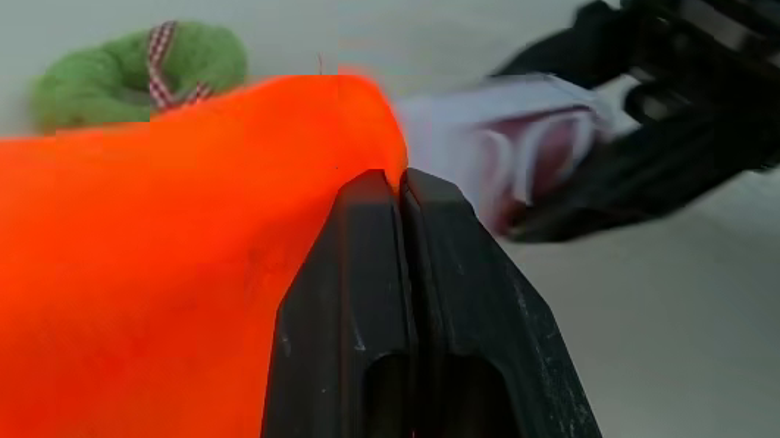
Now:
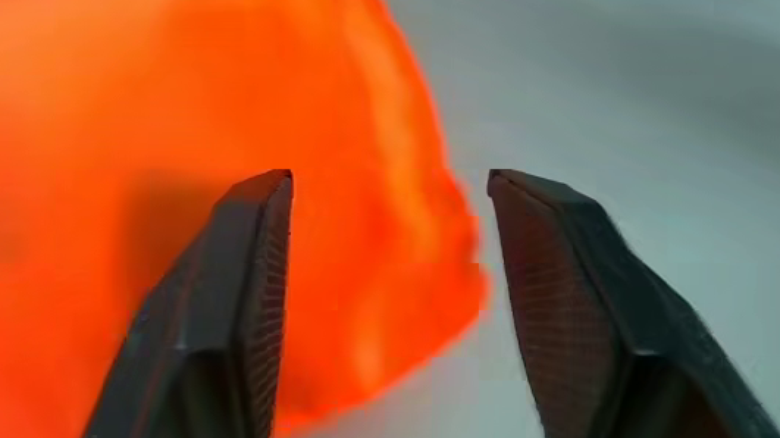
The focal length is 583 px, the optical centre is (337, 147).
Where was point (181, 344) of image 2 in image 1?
on the gripper
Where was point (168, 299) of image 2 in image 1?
on the gripper
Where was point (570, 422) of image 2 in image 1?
on the gripper
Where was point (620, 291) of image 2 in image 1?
on the gripper
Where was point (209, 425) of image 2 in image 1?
on the gripper
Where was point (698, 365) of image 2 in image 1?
on the gripper
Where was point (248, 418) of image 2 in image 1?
on the gripper
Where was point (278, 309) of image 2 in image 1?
on the gripper
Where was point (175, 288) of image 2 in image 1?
on the gripper
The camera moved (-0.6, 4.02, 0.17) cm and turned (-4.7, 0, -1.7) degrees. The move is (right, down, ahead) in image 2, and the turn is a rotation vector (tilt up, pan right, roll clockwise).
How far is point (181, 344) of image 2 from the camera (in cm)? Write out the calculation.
Same point in image 1: it moves with the camera, so can't triangulate
Depth by eye ~ 6.0 cm
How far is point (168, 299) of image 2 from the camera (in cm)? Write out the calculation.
Same point in image 1: it moves with the camera, so can't triangulate
Depth by eye ~ 6.7 cm
